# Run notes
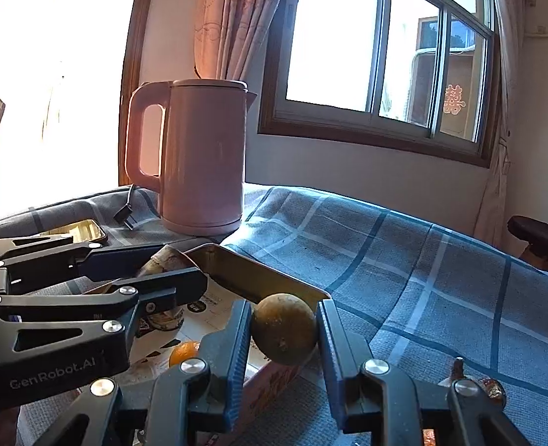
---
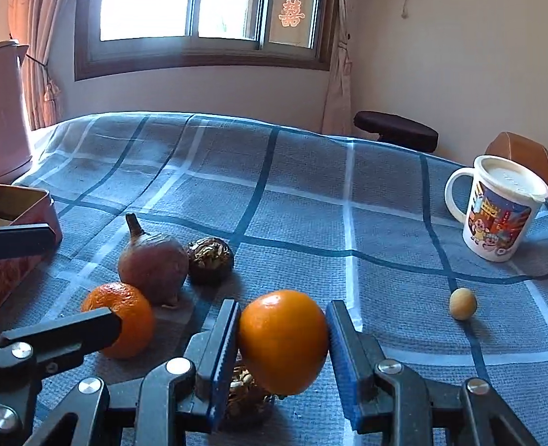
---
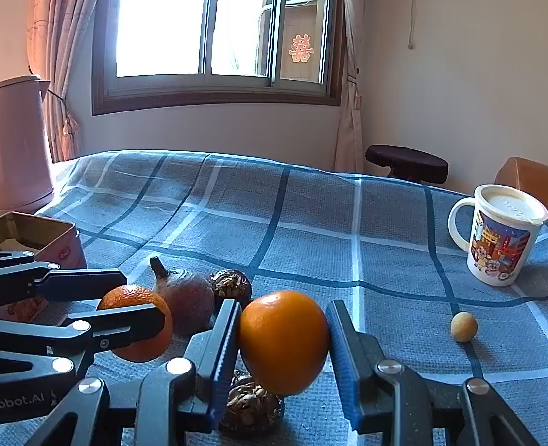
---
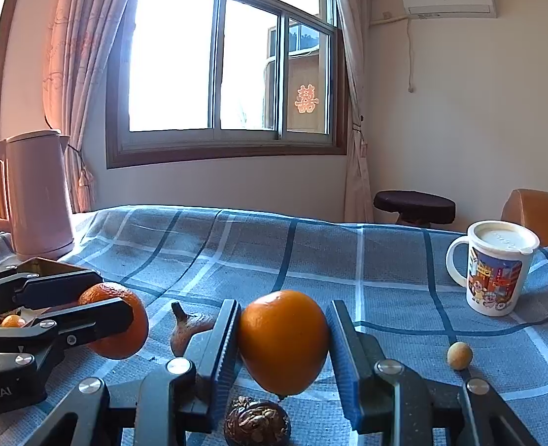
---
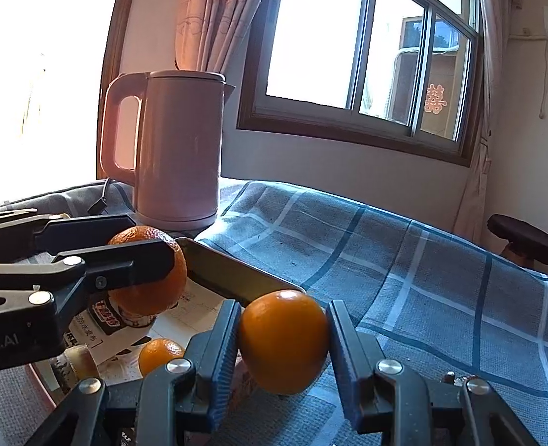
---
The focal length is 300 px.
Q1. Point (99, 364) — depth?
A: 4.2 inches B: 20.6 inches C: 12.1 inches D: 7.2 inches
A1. D

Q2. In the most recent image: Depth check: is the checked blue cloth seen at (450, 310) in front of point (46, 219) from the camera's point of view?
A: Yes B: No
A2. B

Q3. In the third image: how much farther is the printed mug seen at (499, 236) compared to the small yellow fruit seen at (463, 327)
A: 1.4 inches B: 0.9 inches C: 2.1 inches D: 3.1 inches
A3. C

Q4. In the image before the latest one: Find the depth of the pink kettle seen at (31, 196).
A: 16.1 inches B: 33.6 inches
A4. A

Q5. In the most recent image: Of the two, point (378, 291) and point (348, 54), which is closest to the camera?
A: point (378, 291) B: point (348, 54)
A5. A

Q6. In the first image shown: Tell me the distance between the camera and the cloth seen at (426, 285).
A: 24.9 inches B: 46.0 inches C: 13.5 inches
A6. C

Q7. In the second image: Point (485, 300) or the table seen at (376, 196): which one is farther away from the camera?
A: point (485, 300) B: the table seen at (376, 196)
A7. B

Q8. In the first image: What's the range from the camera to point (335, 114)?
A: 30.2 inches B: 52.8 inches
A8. B

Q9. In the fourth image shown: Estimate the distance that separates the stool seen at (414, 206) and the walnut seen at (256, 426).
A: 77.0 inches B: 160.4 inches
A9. A

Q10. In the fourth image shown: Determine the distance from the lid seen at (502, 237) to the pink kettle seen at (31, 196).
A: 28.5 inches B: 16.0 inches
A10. A

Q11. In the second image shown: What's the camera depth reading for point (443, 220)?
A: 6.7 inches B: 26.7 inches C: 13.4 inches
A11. C

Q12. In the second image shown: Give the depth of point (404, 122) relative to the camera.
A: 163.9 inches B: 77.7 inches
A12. B

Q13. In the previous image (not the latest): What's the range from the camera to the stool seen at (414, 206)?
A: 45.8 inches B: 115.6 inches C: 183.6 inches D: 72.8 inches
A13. D

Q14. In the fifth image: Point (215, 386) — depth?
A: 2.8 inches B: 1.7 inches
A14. A

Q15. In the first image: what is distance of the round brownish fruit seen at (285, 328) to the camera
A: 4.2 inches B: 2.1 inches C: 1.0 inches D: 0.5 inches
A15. A

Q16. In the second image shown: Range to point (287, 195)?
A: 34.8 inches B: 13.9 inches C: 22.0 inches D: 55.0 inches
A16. B

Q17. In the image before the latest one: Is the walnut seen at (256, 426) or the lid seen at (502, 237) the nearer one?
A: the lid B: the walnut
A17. B

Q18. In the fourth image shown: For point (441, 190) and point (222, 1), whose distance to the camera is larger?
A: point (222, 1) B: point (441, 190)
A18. B

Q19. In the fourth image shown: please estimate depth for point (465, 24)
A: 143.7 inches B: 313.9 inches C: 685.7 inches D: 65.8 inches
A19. D

